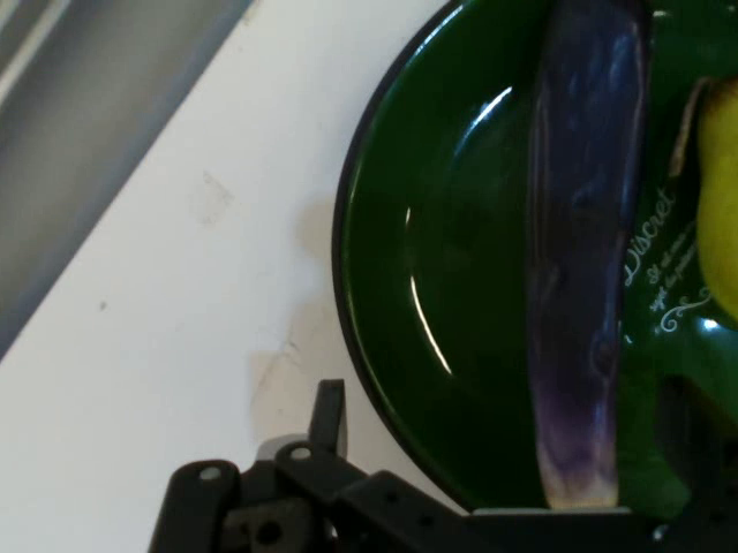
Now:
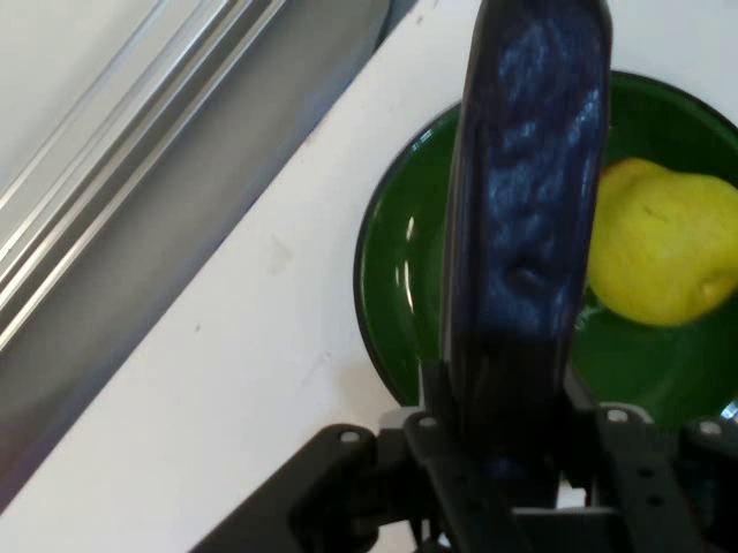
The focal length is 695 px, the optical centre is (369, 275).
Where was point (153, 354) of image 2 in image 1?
[43, 339]
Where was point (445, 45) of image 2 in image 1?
out of view
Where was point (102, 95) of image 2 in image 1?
out of view
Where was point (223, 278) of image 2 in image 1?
[133, 230]
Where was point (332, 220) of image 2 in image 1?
[291, 144]
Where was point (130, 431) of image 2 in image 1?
[21, 445]
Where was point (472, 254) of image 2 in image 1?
moved
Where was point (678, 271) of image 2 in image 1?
out of view
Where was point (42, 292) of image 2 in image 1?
out of view
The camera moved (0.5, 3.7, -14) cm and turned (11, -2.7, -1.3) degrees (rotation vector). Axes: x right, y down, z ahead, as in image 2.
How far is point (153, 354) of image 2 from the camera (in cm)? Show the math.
In image 1: (43, 339)
Lens distortion: small
With the camera's turn undone = (43, 339) rotated by (-11, 2.7, 1.3) degrees = (69, 468)
Parallax in y = 468 − 354 = 114 px
Pixels from centre = 468 − 275 = 193 px
Depth = (focal length × move down − pixels from centre × move ahead) / parallax = (695 × 3.7 − 193 × (-14)) / 114 = (2571.5 − (-2702)) / 114 = 5273.5 / 114 = 46.3 cm
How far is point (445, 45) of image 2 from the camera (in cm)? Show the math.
In image 1: out of view, so can't triangulate
Estimated depth ≈ 44.6 cm
